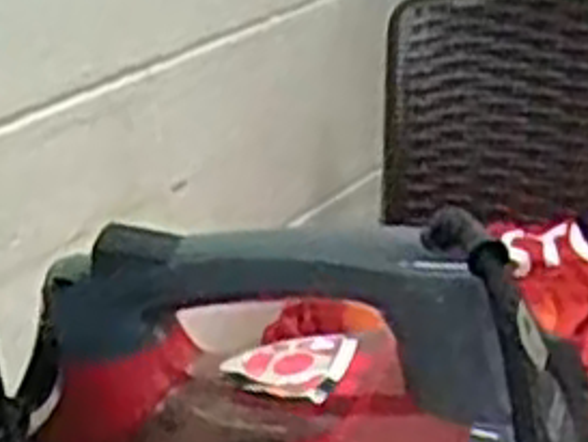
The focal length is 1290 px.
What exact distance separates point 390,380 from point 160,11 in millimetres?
629

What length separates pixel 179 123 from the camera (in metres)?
1.089

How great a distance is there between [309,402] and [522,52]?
2.496 ft

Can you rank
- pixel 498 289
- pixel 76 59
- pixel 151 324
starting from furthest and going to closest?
1. pixel 76 59
2. pixel 151 324
3. pixel 498 289

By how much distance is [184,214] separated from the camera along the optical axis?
3.658 feet

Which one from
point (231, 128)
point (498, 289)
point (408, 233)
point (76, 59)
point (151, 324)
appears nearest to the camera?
point (498, 289)

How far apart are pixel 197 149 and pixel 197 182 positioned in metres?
0.029

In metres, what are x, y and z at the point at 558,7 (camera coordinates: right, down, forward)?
(0.252, -0.203, 1.223)

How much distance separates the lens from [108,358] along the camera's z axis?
22.38 inches

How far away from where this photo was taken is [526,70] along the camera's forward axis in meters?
1.232

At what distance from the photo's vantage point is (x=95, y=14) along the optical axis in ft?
3.237

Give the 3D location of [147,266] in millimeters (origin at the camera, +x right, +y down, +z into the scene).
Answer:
(-63, 19, 554)

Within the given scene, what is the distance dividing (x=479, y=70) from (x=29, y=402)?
773 millimetres

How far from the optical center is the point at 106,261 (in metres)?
0.555

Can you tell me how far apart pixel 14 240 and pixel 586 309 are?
0.468m

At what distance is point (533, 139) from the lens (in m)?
1.234

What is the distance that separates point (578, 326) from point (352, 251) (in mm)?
560

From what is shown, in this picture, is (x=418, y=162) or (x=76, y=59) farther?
(x=418, y=162)

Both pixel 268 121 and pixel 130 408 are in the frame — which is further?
pixel 268 121

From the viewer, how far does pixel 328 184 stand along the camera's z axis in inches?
48.84

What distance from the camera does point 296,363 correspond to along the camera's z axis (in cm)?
56.7

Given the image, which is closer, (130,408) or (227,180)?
(130,408)

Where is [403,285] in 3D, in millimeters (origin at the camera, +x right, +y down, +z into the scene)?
(45, 26, 521)
